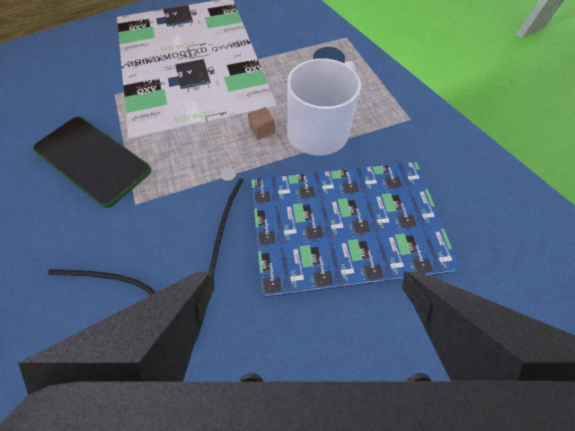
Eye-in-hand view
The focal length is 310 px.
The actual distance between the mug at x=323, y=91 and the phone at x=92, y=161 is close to 31.2 cm.
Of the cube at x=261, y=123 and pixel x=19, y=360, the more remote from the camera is the cube at x=261, y=123.
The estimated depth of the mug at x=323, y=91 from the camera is 41.9 cm.
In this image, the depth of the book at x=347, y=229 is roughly 34.8 cm.
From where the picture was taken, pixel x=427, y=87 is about 47.3 cm away.
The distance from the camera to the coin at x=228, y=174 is 39.3 cm.
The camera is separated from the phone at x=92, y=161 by 39.5 cm.
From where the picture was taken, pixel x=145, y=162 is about 39.5 cm away.
